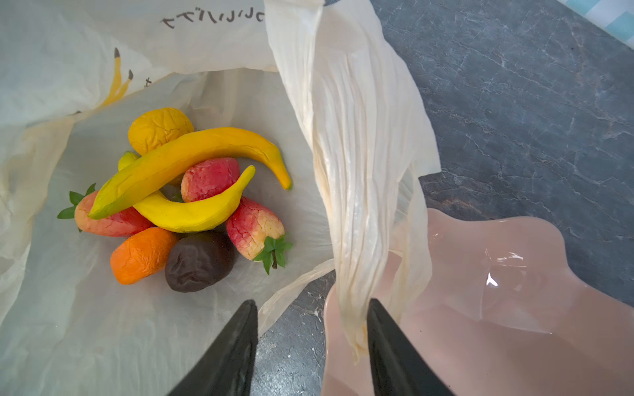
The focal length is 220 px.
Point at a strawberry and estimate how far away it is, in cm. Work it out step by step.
Location: (254, 226)
Endpoints: (232, 214), (283, 252)
Size in the image = √((283 − 232)² + (252 − 214)²) = 64 px
Real size ≈ 6.5 cm
Depth = focal length × real size ÷ size in the image = 220 × 6.5 ÷ 64 = 22.3 cm
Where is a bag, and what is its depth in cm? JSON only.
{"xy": [93, 336], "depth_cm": 24.6}
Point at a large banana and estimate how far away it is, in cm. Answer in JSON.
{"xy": [150, 172], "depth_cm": 22.3}
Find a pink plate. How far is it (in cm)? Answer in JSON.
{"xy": [511, 329], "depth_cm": 20.5}
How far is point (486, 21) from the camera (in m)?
0.303
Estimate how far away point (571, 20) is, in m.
0.294
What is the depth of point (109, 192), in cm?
21.3
